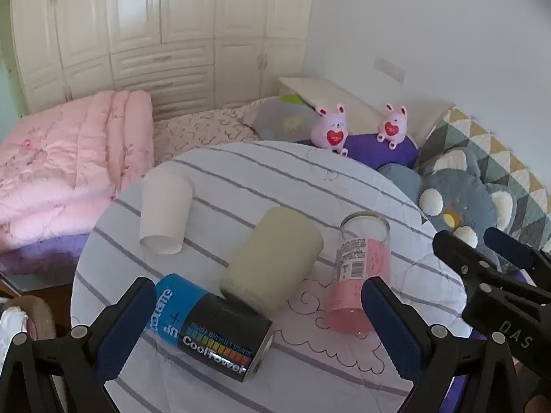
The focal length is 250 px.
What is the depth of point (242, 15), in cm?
140.2
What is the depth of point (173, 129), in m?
1.313
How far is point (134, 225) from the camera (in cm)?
30.6
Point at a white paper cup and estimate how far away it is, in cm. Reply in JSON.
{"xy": [167, 194], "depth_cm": 27.4}
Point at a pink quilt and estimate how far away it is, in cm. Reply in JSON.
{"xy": [63, 163], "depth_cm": 64.8}
